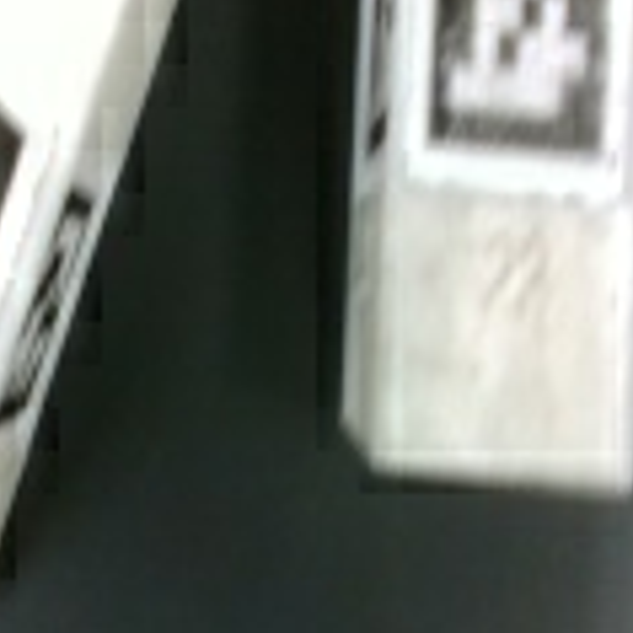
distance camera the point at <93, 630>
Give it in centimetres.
12.5 cm
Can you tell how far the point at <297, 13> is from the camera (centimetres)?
12.8 cm
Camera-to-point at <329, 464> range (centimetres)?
12.9 cm
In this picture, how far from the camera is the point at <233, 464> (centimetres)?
12.8 cm
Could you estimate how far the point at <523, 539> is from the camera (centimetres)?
13.3 cm
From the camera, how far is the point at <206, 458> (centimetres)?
12.7 cm
